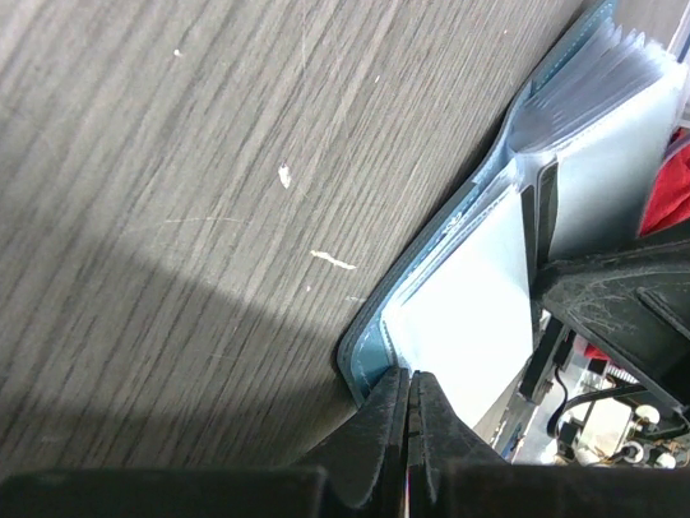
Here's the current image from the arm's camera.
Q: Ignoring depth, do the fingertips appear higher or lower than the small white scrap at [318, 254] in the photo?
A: lower
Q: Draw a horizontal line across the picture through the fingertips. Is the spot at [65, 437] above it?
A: no
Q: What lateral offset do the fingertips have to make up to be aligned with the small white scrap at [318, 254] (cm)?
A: left by 1.4
